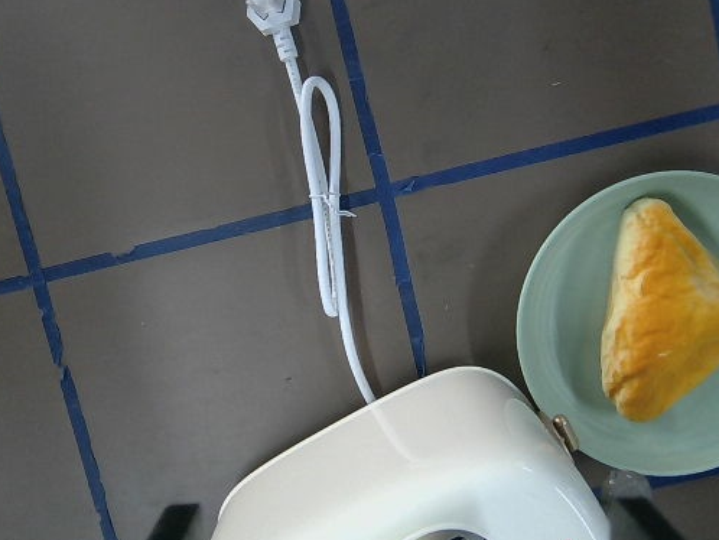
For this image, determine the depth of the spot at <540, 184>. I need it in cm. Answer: 44.7
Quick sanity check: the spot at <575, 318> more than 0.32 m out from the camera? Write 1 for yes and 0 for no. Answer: 1
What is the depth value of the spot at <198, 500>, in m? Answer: 0.477
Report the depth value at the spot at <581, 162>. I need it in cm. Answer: 44.5
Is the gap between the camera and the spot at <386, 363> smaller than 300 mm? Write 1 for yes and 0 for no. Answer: 0
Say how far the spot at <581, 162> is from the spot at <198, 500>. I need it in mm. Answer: 355
